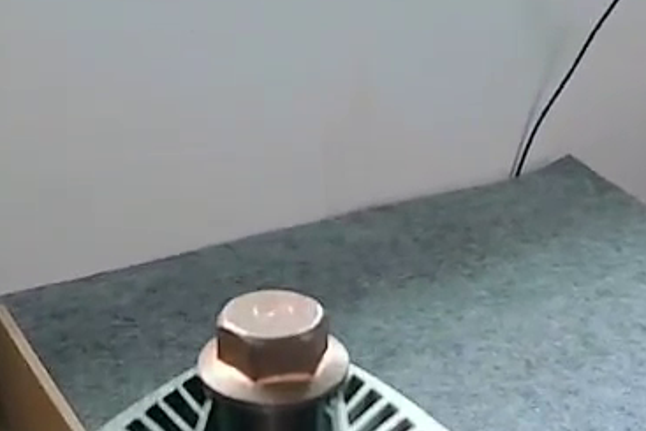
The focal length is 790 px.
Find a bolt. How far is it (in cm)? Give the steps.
Pixel: (273, 363)
Endpoints: (217, 333), (329, 343)
Span in the image = √((329 - 217)² + (343 - 333)²) = 112 px
True span ≈ 1.6 cm
Depth = focal length · true span / span in the image = 790 · 1.6 / 112 = 11.3 cm
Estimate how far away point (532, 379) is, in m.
0.470
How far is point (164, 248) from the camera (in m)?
0.537
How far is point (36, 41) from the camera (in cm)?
42.8
